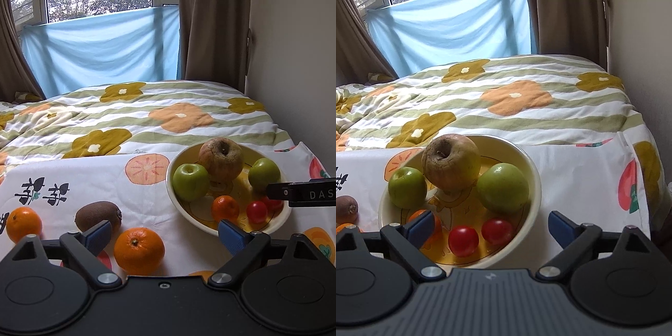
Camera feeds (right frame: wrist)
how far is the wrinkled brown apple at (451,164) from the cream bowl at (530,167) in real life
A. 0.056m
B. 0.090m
B. 0.090m
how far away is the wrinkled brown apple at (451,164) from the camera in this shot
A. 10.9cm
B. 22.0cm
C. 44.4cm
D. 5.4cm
B. 22.0cm
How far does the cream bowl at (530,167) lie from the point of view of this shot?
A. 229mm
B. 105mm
A. 229mm
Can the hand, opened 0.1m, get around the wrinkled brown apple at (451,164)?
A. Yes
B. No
A. Yes
